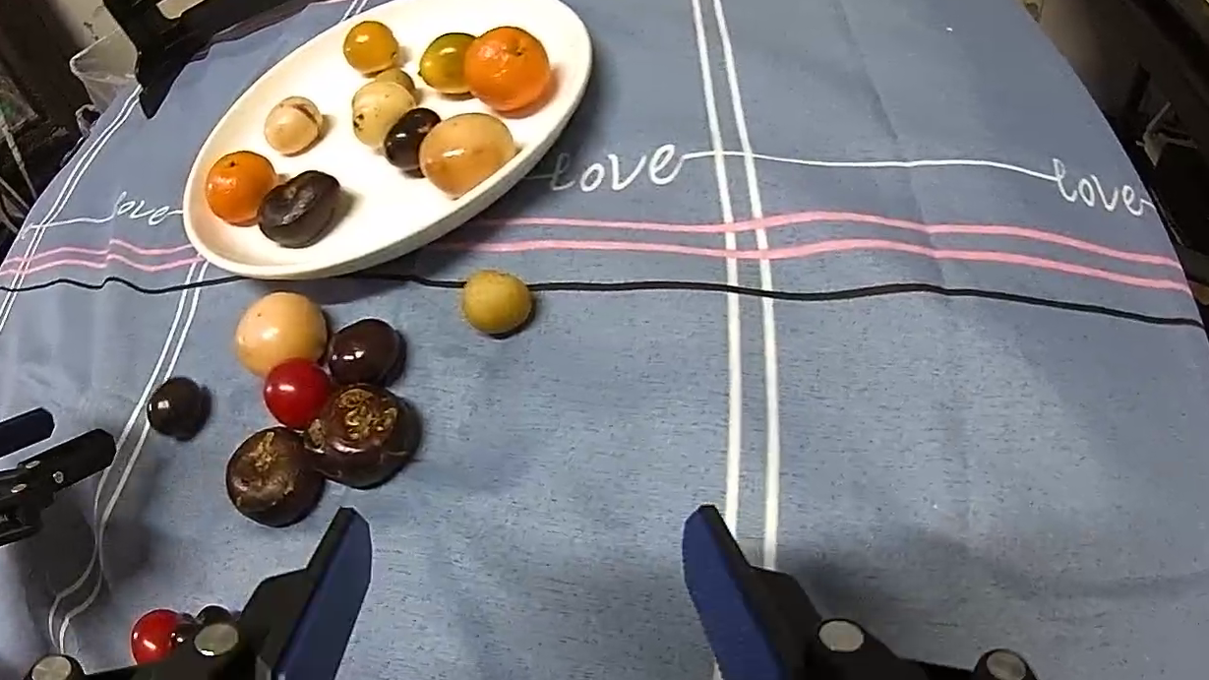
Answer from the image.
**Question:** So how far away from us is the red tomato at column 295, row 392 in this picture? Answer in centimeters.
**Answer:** 23.7 centimeters from the camera.

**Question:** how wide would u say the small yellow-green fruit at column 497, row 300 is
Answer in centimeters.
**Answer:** Approximately 3.0 centimeters.

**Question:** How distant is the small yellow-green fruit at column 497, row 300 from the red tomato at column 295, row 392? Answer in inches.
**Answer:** About 3.6 inches.

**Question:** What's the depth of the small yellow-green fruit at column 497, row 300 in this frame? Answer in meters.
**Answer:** Estimated at 0.237 meters.

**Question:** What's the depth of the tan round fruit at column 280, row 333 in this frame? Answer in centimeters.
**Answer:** About 25.4 centimeters.

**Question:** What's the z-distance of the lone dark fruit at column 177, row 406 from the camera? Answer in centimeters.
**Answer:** The depth is 26.6 centimeters.

